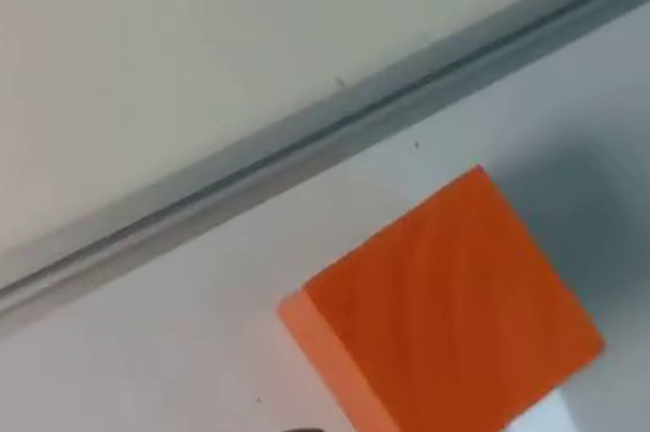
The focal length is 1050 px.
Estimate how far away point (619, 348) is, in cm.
28.8
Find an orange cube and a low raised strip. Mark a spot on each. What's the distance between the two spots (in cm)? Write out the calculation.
Orange cube: pixel (441, 324), depth ≈ 22.2 cm
Low raised strip: pixel (345, 120), depth ≈ 28.3 cm
Offset across the image ≈ 5.3 cm
Depth offset = 28.3 - 22.2 = 6.1 cm
Distance = √(offset across the image² + depth offset²) = √(5.3² + 6.1²) = 8.1 cm
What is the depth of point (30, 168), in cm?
26.4
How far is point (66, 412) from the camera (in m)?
0.252
